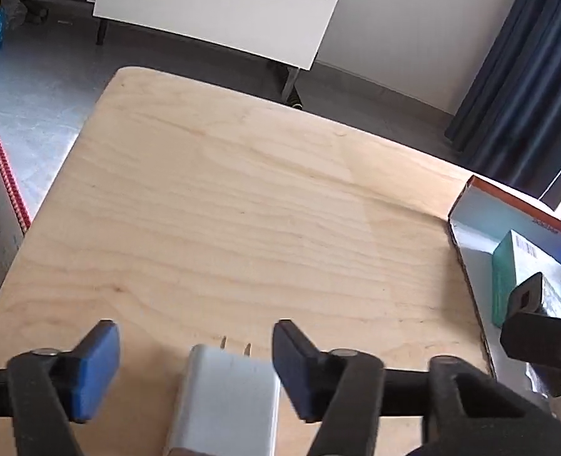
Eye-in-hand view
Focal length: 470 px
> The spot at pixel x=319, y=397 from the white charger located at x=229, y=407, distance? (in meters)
0.078 meters
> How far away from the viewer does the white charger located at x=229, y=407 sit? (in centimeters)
16.7 centimeters
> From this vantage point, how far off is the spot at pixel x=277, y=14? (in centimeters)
109.4 centimeters
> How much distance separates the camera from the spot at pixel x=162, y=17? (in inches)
41.9 inches
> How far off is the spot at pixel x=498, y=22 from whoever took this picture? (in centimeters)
152.5 centimeters
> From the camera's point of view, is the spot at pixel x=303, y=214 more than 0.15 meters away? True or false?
true
